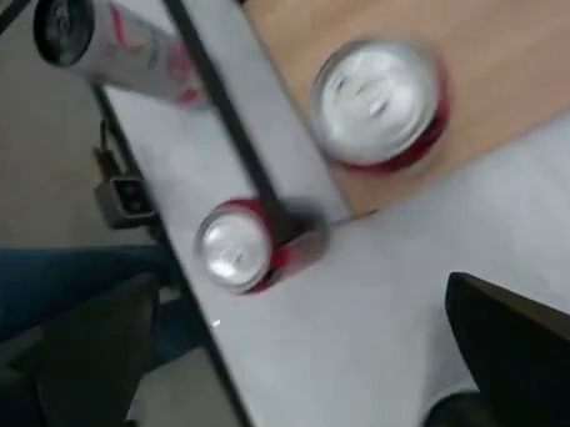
Is the closest approach of the TCP's axis to the red can seen at (246,260) within 4.6 cm?
No.

How far forward is the red can seen at (246,260), measured from the fingertips along where the gripper points?
Around 13.3 cm.

